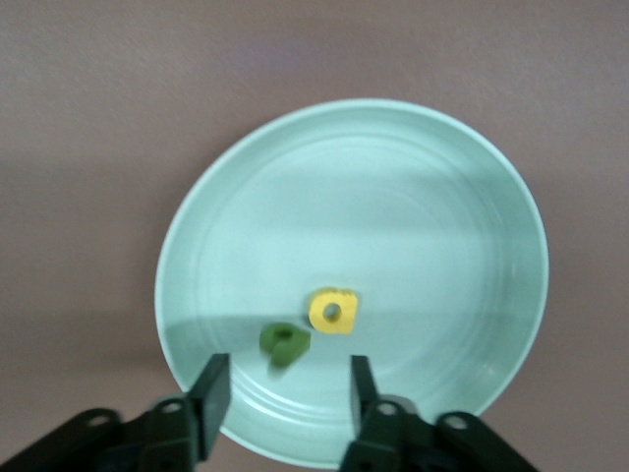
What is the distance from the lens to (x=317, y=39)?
0.179 metres

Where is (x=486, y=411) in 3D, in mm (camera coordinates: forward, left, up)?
(249, -111, -115)

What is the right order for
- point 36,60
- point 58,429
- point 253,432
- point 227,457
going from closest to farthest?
point 58,429 → point 36,60 → point 253,432 → point 227,457

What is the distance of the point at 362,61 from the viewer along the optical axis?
0.183 metres

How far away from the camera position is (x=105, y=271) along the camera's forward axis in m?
0.196

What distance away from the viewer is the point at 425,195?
0.199 m

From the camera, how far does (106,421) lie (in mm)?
105

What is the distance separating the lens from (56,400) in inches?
8.34

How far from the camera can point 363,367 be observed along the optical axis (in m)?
0.145

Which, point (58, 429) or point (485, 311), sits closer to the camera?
point (58, 429)

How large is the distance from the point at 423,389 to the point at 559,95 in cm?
18.1

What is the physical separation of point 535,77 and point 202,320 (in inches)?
8.40

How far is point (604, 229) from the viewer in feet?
0.733

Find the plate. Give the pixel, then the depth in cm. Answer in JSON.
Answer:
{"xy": [413, 197], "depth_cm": 19.9}

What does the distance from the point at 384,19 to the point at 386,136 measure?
0.055 meters

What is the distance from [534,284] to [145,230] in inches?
8.00

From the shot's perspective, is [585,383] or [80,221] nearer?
[80,221]

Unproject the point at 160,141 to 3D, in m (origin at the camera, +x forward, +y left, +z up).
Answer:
(0.182, 0.075, 0.046)
